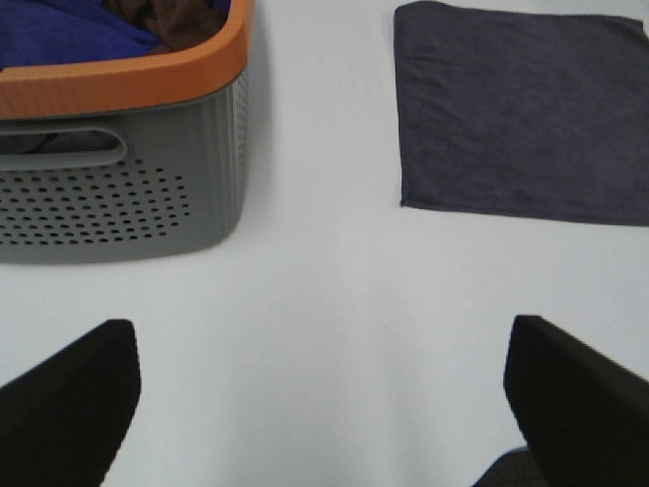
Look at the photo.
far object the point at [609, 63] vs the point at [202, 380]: the point at [609, 63]
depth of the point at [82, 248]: 14.7 in
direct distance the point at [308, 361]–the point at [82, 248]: 7.4 in
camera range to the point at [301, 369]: 14.3 in
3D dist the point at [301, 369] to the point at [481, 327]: 5.7 in
